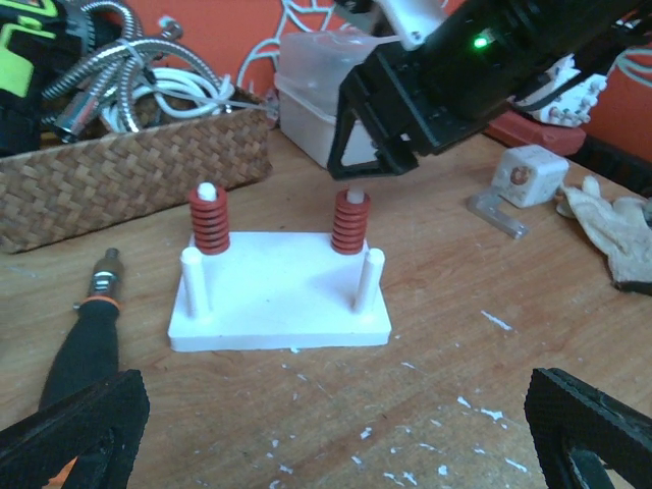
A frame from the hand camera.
Work out which of the woven basket @ (x=122, y=174) and the lidded plastic box @ (x=306, y=92) is closer to the camera.
the woven basket
Estimate how far from the lens the surface at (x=77, y=358) is. A rough figure will do. Don't use digits.
twenty-three centimetres
Is the camera closer to the surface at (x=316, y=422) than to the surface at (x=575, y=455)? Yes or no?
no
Which one is farther, camera-wise: the surface at (x=203, y=169) or the surface at (x=5, y=158)?
the surface at (x=203, y=169)
Say the depth of the surface at (x=321, y=323). A rough figure will do. Don't use digits.
twenty-nine centimetres
